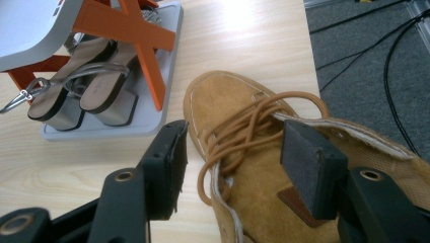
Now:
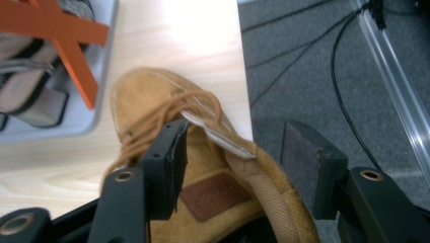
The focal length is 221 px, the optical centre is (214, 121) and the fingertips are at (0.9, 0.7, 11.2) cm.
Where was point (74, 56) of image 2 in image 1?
[150, 59]
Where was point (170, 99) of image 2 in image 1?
[255, 101]
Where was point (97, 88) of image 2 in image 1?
[165, 91]
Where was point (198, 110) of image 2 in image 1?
[291, 112]
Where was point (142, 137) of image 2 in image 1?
[228, 138]
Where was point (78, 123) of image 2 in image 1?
[147, 123]
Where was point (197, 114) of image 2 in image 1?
[292, 115]
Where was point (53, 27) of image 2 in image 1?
[137, 33]
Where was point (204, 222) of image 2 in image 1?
[317, 228]
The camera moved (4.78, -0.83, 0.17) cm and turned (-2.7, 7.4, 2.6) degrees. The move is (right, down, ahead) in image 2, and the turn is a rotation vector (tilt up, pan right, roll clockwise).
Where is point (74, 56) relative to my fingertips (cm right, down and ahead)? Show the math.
Same point in image 1: (150, 59)
Lens distortion: small
Corrected for the turn = (150, 59) rotated by (2.7, -7.4, -2.6) degrees = (113, 48)
Shift in x = 113 - 74 = 39 px
Pixels from centre = 113 - 214 = -101 px
Depth = (focal length × move right - pixels from centre × move ahead) / shift = (221 × 4.78 - (-101) × 0.17) / 39 = (1056.38 - (-17.17)) / 39 = 1073.55 / 39 = 27.5 cm
Right of the camera ≈ -17.6 cm
Down from the camera ≈ -8.2 cm
Offset = (right, down, depth) - fingertips = (-17.6, -8.2, 27.5) - (0.9, 0.7, 11.2) = (-18.5, -8.9, 16.3) cm
Between the fingers? no
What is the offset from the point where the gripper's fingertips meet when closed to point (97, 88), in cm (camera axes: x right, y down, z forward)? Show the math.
Same point in image 1: (165, 91)
Lens distortion: small
Corrected for the turn = (165, 91) rotated by (2.7, -7.4, -2.6) degrees = (132, 82)
Shift in x = 132 - 97 = 35 px
Pixels from centre = 132 - 214 = -82 px
Depth = (focal length × move right - pixels from centre × move ahead) / shift = (221 × 4.78 - (-82) × 0.17) / 35 = (1056.38 - (-13.94)) / 35 = 1070.32 / 35 = 30.6 cm
Right of the camera = (x - centre x) × depth / focal length = (97 - 214) × 30.6 / 221 = -16.2 cm
Down from the camera = (y - centre y) × depth / focal length = (88 - 121) × 30.6 / 221 = -4.6 cm
Offset = (right, down, depth) - fingertips = (-16.2, -4.6, 30.6) - (0.9, 0.7, 11.2) = (-17.1, -5.3, 19.4) cm
Between the fingers? no
